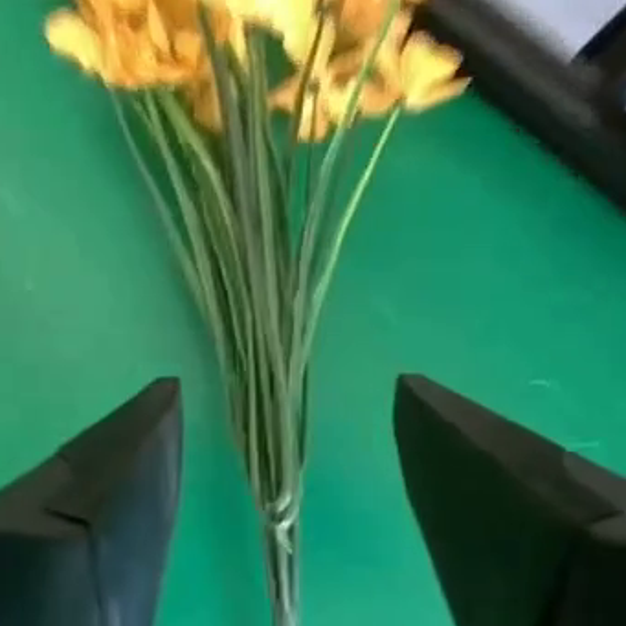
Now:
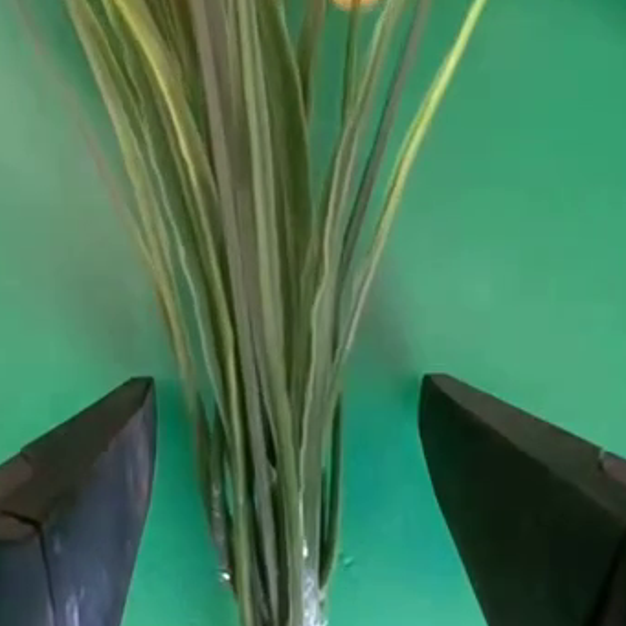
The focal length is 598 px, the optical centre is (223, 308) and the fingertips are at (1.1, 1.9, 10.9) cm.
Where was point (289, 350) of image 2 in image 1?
[280, 332]
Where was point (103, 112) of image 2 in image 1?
[170, 194]
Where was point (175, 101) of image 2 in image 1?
[219, 191]
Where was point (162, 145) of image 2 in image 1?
[208, 214]
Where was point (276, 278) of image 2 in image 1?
[274, 287]
